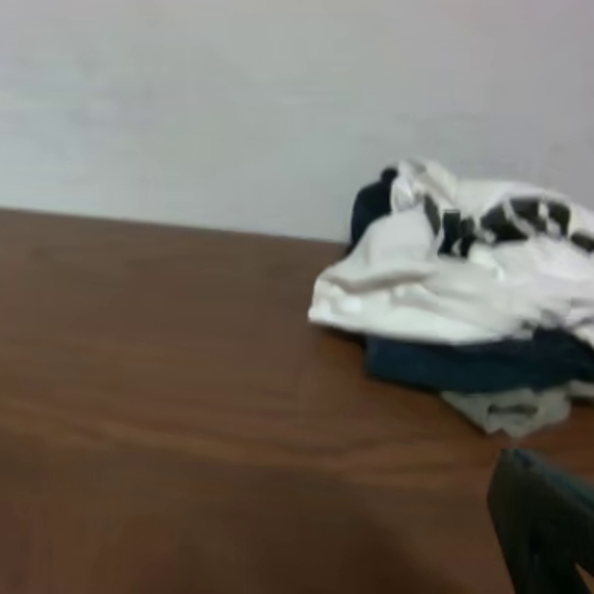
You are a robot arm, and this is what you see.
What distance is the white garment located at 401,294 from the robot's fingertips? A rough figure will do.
0.33 m.
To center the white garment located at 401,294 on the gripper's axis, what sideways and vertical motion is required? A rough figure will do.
0.13 m to the right and 0.09 m down.
